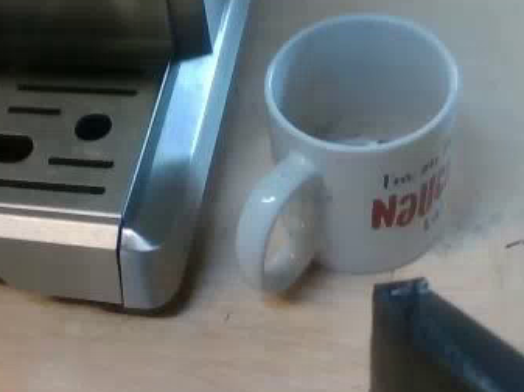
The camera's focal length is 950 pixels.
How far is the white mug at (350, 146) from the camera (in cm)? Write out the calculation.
Actual size ≈ 12.2 cm
Edges: (334, 269), (369, 14)
Size in pixels = √((369 − 334)² + (269 − 14)²) = 257 px
Depth = focal length × actual size ÷ size in pixels = 950 × 12.2 ÷ 257 = 45.1 cm
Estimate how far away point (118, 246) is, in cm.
43.6
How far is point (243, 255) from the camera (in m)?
0.412
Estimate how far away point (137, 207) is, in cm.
44.1
